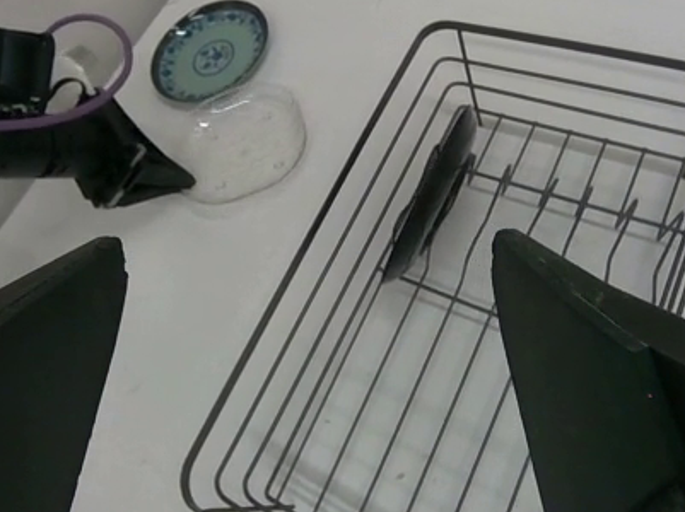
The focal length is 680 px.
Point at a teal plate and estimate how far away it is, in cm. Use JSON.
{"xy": [212, 48], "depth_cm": 79.4}
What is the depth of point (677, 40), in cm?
60.1
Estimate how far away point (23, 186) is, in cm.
83.2
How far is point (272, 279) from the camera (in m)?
0.61
